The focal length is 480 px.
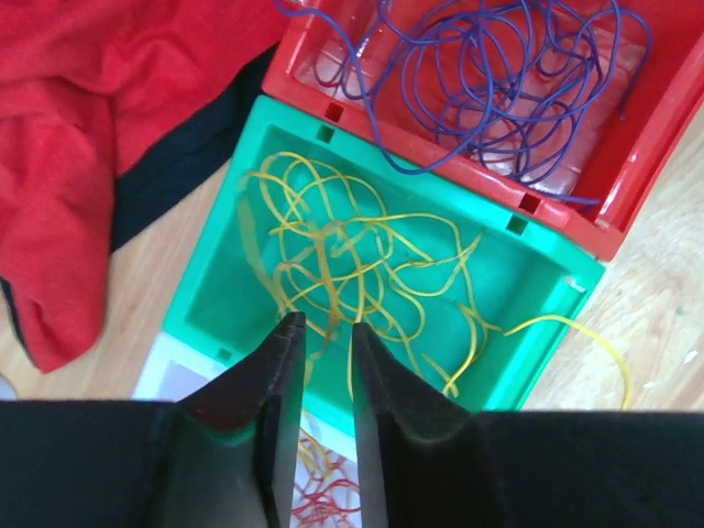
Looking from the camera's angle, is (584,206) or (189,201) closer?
(584,206)

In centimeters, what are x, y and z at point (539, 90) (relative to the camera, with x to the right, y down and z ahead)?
(9.9, -9.2, 25.7)

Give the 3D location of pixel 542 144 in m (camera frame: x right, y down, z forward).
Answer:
(0.101, -0.064, 0.258)

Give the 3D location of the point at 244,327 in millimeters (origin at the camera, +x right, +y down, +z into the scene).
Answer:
(-56, 33, 243)

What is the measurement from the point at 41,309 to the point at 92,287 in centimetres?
3.5

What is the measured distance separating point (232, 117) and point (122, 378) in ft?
0.635

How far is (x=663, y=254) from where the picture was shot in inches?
10.34

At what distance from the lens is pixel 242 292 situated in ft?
0.862

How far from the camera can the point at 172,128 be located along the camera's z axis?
0.913 ft

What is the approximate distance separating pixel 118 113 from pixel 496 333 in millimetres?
257

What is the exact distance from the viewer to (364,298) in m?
0.275

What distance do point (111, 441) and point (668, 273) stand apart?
0.970 ft

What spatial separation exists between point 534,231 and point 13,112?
10.30 inches

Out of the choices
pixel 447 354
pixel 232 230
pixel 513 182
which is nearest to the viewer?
pixel 513 182

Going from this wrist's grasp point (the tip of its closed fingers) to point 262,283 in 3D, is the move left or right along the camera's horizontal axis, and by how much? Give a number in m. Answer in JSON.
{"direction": "left", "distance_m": 0.046}

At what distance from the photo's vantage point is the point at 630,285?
26.7cm

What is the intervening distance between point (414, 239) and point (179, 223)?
0.149 metres

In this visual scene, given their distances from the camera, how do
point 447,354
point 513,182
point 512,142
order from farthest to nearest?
point 447,354, point 512,142, point 513,182

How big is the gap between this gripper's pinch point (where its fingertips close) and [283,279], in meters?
0.143

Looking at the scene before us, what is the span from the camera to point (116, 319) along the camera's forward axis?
12.37 inches

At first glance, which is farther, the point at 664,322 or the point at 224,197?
the point at 664,322

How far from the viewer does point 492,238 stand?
26.9 cm

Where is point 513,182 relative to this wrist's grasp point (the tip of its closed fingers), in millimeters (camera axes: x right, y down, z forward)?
(72, -53, 45)

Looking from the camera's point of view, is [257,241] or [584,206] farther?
[257,241]

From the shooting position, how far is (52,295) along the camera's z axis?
0.276 meters

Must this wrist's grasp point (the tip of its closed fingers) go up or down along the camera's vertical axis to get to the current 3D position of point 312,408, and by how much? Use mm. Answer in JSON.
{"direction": "down", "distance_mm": 46}

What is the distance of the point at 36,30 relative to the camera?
22.8 cm
